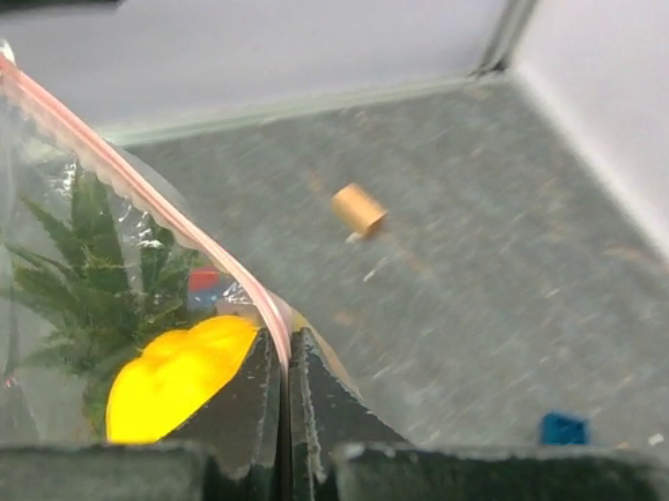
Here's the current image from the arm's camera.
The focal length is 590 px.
Question: Let me know the depth of pixel (118, 434). Measure in inches. Digits only.
Answer: 6.3

Question: I'm wondering how far pixel (238, 451) is from pixel (600, 338). Measure in inches. Digits only.
Answer: 22.5

Question: camera-to-pixel (507, 118) minus camera-to-pixel (600, 338), in inches? Digits only.
Answer: 7.1

